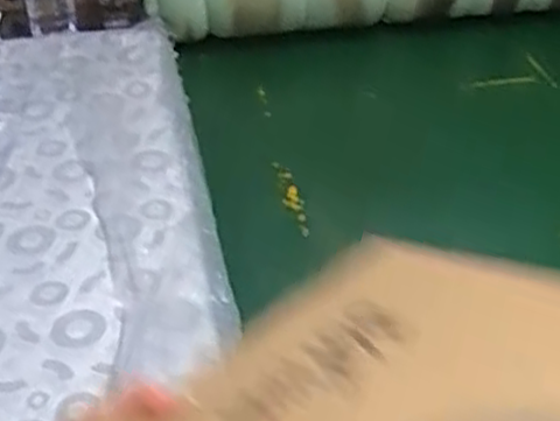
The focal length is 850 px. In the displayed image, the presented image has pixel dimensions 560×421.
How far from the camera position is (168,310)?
800 millimetres

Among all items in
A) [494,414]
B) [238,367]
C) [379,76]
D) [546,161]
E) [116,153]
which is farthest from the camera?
[379,76]

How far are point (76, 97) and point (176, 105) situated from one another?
0.151 m

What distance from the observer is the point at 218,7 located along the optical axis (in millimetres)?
1345

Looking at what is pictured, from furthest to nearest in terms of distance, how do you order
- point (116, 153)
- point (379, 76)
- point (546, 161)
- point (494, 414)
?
point (379, 76), point (546, 161), point (116, 153), point (494, 414)

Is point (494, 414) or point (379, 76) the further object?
point (379, 76)

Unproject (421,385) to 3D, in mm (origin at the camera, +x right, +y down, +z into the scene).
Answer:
(81, 100, 487)

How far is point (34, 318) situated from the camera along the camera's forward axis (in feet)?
2.649

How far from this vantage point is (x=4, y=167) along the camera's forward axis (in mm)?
1030

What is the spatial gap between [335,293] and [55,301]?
1.197 ft

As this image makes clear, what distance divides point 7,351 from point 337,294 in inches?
14.26

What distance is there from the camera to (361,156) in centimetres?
127.5

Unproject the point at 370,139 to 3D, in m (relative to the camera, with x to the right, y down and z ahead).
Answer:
(0.135, -0.106, 1.263)

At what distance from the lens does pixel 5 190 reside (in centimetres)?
100.5

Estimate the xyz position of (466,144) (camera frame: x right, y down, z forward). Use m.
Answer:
(0.271, -0.096, 1.219)

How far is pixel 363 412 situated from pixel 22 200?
2.043 ft

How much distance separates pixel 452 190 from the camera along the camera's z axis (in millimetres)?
1207

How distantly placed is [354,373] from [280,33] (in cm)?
97.6

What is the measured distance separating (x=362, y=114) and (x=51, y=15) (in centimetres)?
50.6

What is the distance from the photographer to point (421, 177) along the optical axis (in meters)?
1.245

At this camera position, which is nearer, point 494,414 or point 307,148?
point 494,414

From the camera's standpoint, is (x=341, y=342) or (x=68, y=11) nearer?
(x=341, y=342)

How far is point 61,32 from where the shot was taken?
134.0 centimetres
